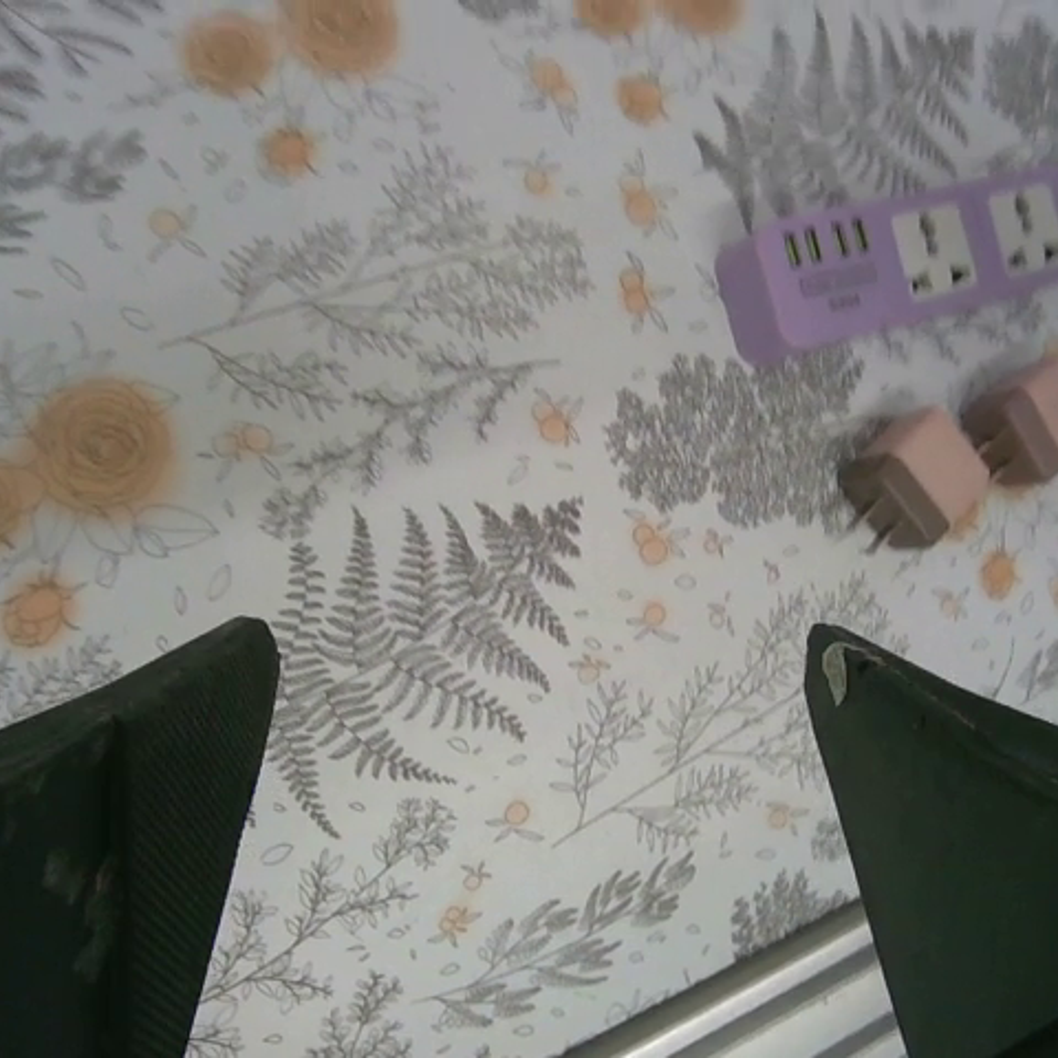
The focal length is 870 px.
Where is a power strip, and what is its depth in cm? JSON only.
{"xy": [814, 281], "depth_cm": 32.1}
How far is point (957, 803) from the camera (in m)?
0.093
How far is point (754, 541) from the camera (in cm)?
34.3
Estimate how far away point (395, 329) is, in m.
0.307
